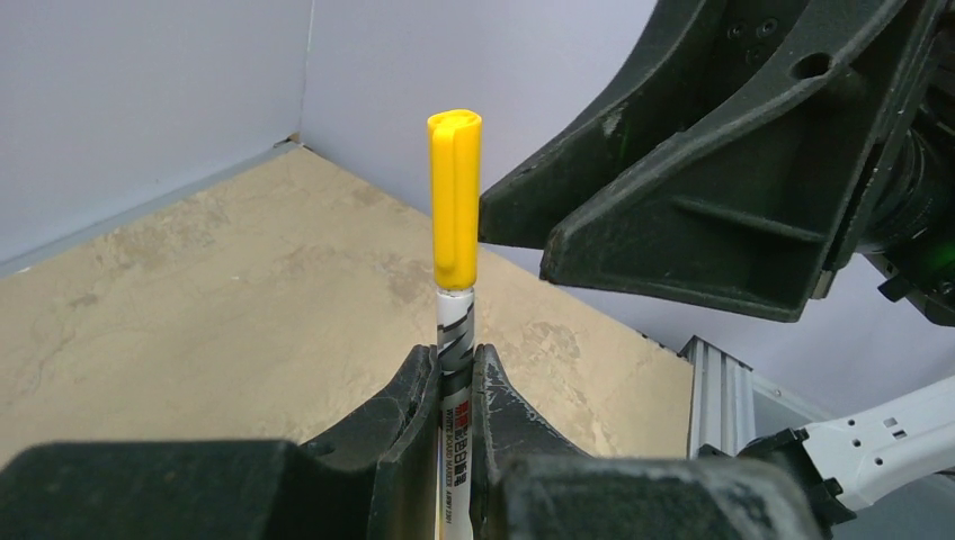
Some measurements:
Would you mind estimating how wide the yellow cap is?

0.4in

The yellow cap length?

1.7in

